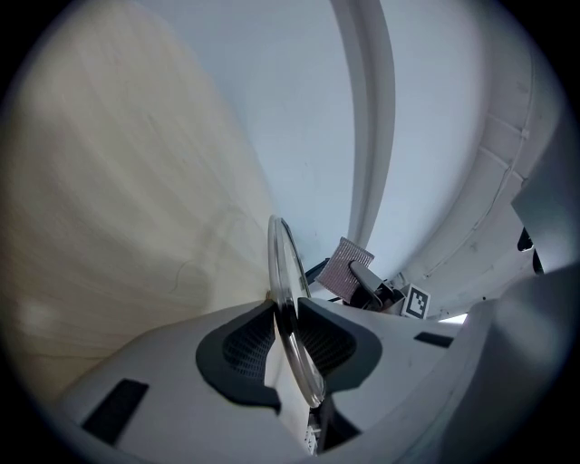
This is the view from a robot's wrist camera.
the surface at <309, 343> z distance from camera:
0.087 meters.
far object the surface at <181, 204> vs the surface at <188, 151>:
The surface at <188, 151>.
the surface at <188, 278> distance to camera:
0.091 meters.
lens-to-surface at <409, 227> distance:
1.259 meters.
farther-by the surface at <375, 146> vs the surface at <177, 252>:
0.606 meters.
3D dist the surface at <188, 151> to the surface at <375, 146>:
0.971 meters.
